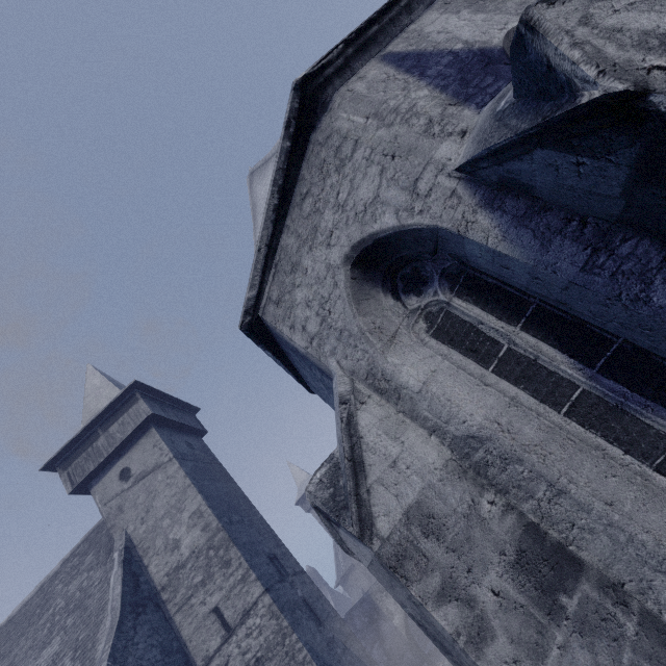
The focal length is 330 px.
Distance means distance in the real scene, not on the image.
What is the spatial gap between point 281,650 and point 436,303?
10.4 m

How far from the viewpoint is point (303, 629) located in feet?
30.5

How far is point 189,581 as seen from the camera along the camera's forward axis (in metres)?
10.0

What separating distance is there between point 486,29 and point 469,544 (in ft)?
15.6

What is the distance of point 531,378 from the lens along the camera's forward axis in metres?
2.97

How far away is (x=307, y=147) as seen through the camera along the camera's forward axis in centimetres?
361

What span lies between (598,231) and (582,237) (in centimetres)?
9

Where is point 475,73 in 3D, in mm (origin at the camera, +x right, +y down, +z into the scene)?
(1302, -2380, 3053)

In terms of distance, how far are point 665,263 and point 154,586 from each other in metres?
13.7

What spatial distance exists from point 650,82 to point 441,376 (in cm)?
235

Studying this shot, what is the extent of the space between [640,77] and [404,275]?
243 centimetres

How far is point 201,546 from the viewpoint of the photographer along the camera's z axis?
1037cm

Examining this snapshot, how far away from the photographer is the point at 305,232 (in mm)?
3768

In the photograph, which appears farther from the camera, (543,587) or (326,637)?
(326,637)

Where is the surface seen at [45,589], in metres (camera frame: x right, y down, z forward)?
(-10.39, 9.26, 12.02)

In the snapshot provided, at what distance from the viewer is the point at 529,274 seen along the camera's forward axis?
8.52 feet

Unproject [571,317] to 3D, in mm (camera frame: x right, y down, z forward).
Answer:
(1979, -125, 2760)

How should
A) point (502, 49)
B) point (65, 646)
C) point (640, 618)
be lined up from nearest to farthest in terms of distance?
point (640, 618), point (502, 49), point (65, 646)

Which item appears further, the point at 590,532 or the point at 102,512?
the point at 102,512

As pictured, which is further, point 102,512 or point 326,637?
point 102,512

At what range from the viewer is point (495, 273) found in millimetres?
2947

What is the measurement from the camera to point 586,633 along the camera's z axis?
226 cm

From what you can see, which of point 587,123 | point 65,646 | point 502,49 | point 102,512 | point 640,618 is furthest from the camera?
point 102,512
